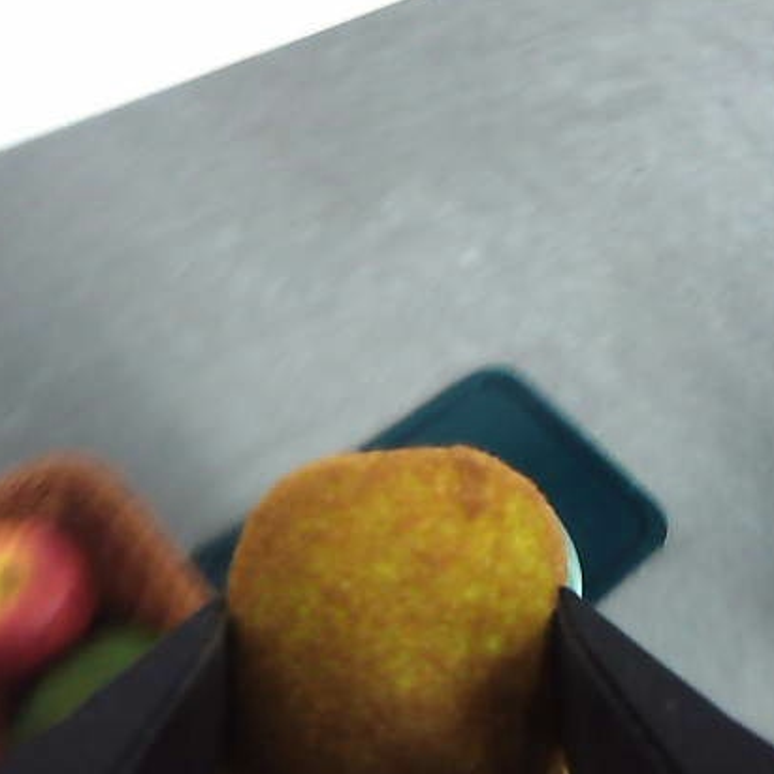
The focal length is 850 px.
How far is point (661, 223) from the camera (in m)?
0.686
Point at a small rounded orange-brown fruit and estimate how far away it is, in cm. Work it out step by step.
Location: (400, 573)
Edge pixels: (235, 653), (544, 658)
Size in pixels = √((544 - 235)² + (658 - 653)²) = 309 px
True size ≈ 4.0 cm
Distance from the camera = focal length · true size / size in pixels = 850 · 4.0 / 309 = 11.0 cm
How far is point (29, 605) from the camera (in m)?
0.381
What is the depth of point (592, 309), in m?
0.627
